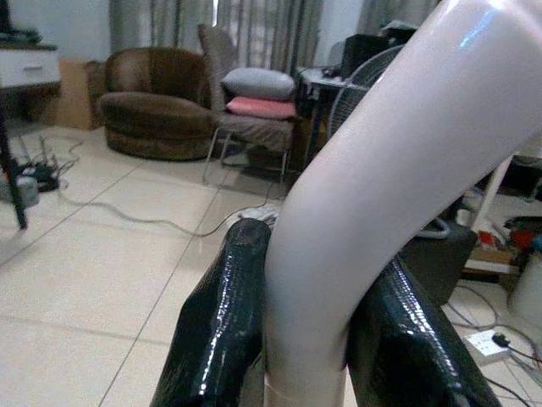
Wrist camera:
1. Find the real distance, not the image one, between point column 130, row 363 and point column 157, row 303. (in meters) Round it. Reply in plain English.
The actual distance between point column 130, row 363 and point column 157, row 303 is close to 0.20 m.
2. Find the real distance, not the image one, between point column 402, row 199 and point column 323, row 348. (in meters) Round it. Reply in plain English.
The actual distance between point column 402, row 199 and point column 323, row 348 is close to 0.03 m.
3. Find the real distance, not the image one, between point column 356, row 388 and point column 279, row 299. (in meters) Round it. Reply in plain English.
The actual distance between point column 356, row 388 and point column 279, row 299 is close to 0.03 m.
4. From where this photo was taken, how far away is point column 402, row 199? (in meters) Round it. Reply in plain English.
Point column 402, row 199 appears at a camera distance of 0.06 m.
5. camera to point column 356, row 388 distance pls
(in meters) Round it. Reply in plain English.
Point column 356, row 388 lies at roughly 0.07 m from the camera.
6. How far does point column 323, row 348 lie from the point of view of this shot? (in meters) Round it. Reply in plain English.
The photo places point column 323, row 348 at a depth of 0.07 m.
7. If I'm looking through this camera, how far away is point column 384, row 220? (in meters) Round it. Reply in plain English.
The distance from the camera to point column 384, row 220 is 0.06 m.
